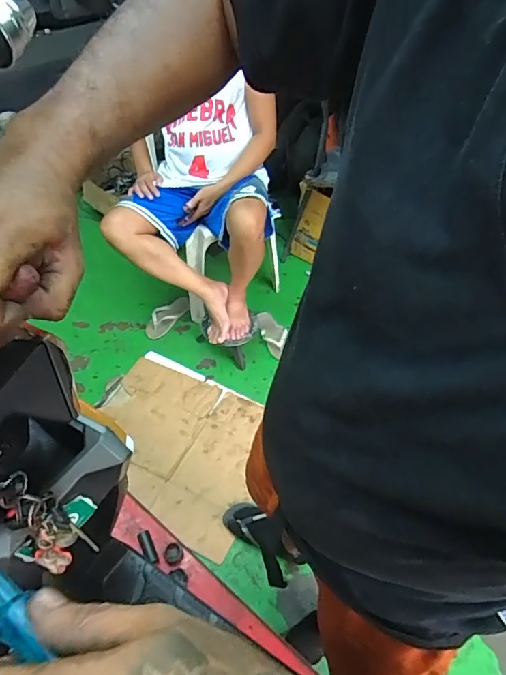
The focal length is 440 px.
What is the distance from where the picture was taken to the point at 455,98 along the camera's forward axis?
0.21 meters

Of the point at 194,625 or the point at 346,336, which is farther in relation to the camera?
the point at 346,336

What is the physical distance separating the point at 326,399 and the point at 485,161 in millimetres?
182

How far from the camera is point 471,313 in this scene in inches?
8.69

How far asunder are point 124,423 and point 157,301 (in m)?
0.62

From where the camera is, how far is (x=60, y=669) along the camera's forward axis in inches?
6.15

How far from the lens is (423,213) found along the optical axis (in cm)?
22.9

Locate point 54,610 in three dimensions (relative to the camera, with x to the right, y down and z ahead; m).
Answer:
(-0.087, 0.119, 0.193)

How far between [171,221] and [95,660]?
57.02 inches

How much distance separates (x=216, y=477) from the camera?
1.39m

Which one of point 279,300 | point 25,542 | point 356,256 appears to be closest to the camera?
point 356,256

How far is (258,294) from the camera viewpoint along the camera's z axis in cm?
195.5

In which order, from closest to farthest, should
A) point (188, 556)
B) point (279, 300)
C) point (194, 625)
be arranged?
point (194, 625), point (188, 556), point (279, 300)

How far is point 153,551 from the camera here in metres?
1.10

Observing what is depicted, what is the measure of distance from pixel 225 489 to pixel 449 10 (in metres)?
1.33

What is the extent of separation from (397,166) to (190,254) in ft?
4.73

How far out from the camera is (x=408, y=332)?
254mm

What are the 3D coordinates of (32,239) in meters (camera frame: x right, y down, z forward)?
(-0.124, -0.055, 0.249)

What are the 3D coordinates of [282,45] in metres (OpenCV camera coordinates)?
(0.022, -0.213, 0.322)

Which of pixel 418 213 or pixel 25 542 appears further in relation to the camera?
pixel 25 542

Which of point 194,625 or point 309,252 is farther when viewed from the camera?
point 309,252

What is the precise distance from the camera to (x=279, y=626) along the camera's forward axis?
1.14 m

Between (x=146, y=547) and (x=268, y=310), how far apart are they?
1.05 metres
